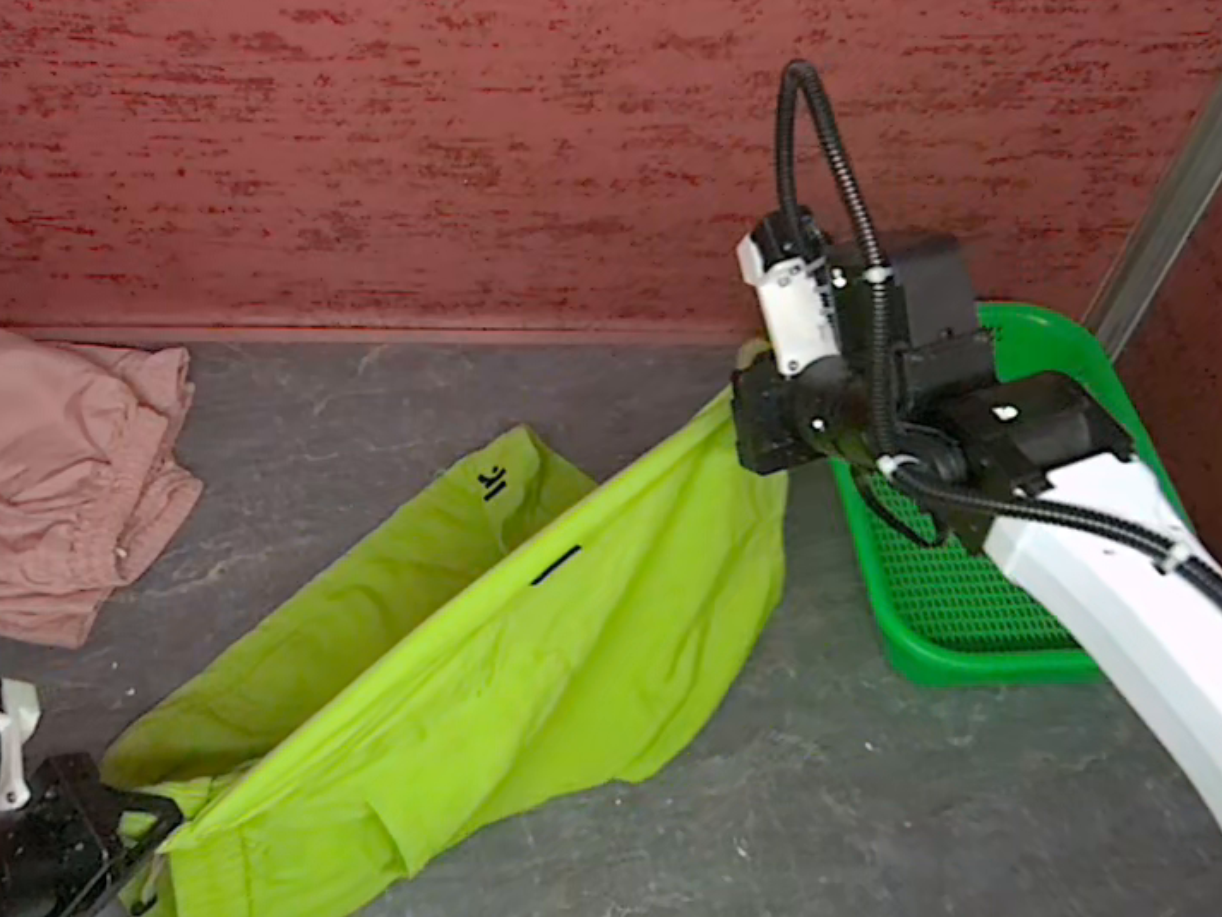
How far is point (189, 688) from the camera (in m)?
0.98
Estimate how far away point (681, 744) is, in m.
0.95
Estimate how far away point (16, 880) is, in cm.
59.8
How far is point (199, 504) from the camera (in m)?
1.09
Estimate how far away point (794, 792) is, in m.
0.94
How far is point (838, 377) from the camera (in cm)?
67.6
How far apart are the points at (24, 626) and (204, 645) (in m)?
0.14
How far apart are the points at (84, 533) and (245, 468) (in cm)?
16.5
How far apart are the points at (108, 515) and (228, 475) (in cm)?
12.4
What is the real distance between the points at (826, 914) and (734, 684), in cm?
17.7
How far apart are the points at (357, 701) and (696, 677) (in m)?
0.33
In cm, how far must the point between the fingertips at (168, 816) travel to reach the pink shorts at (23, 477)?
46.2
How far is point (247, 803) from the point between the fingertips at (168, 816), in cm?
5.3
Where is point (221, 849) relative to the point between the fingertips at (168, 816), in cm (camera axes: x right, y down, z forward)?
1.9, 4.0, 6.6
